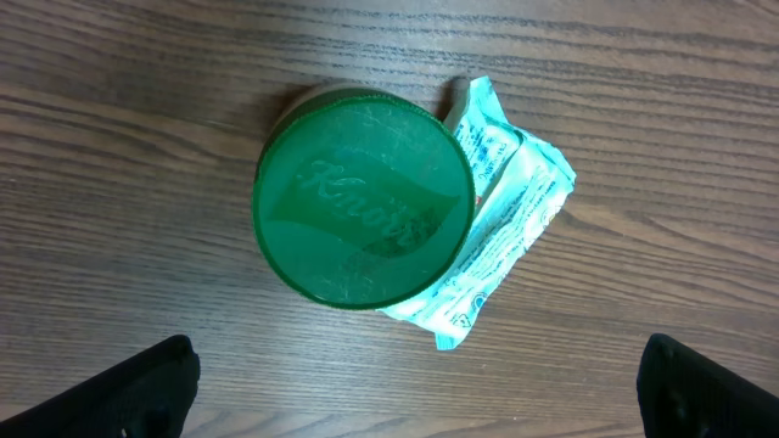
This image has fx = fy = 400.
how far is the green-lidded jar from the camera along each axis (x right, y up, z backward)? give three numbers in inches.
Answer:
[-0.3, 0.3, -4.4]
Where would the teal packet be in the camera's coordinate system (x right, y up, z backward)? Give x, y, z in inches.
Answer:
[2.3, 0.8, -6.9]
